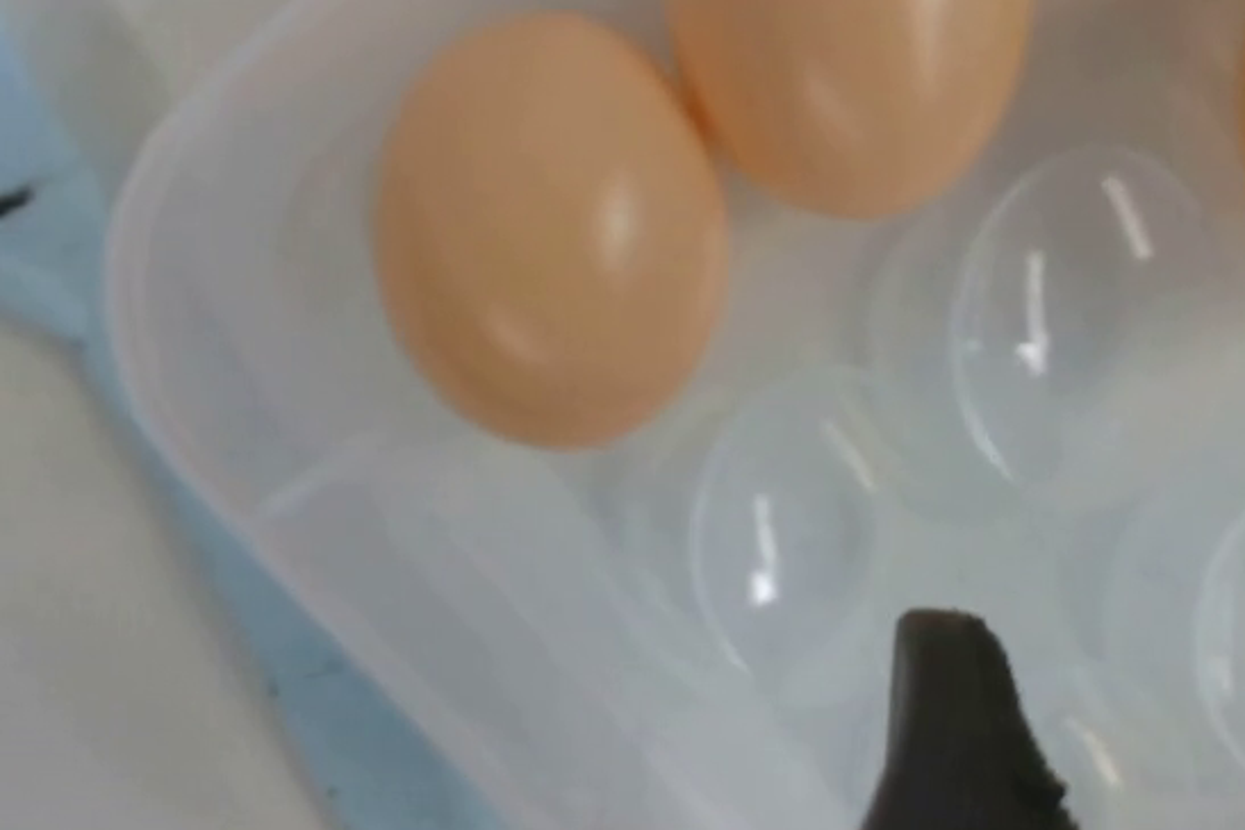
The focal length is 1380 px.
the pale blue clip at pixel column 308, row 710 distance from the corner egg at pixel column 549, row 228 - 4.0 inches
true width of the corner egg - 1.6 inches
